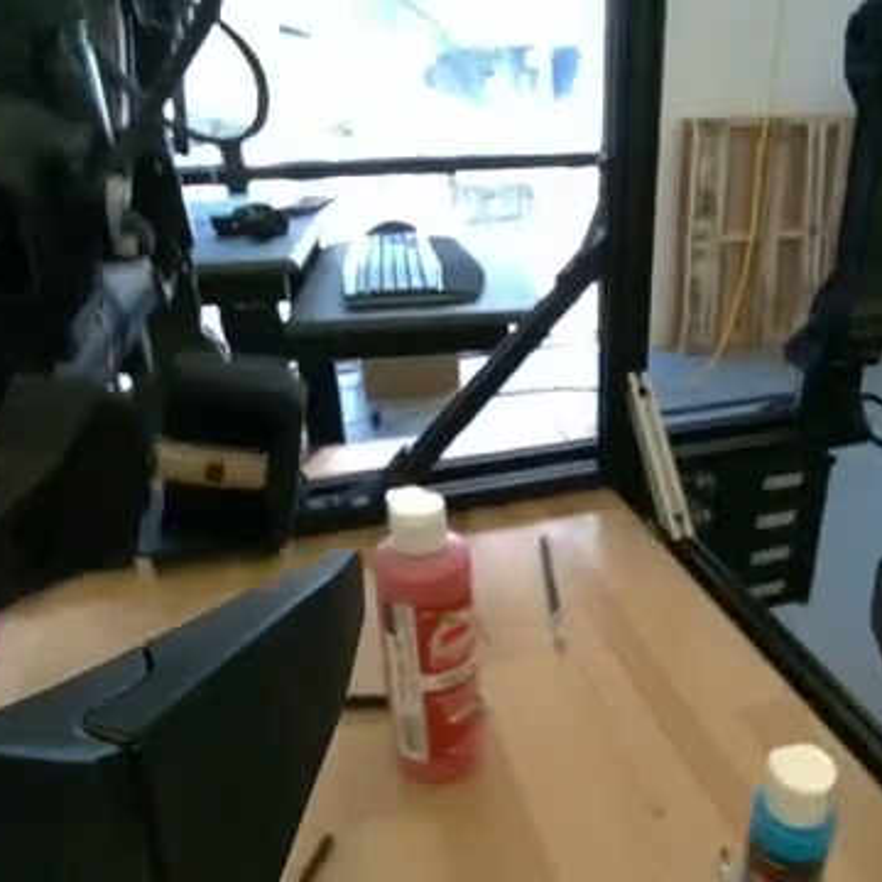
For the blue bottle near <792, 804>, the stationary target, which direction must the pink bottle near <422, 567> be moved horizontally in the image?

right

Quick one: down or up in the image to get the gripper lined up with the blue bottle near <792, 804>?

down

